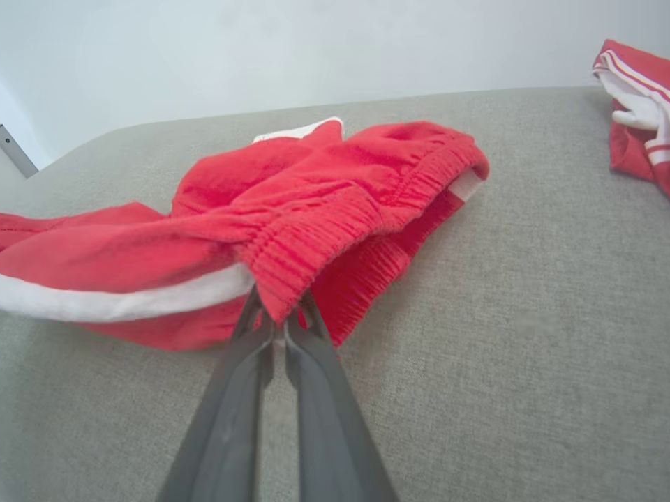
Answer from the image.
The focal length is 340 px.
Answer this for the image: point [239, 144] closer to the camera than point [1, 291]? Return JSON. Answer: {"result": false}
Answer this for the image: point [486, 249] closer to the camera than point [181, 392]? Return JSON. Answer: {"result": false}
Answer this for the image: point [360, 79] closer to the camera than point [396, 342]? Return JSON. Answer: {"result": false}
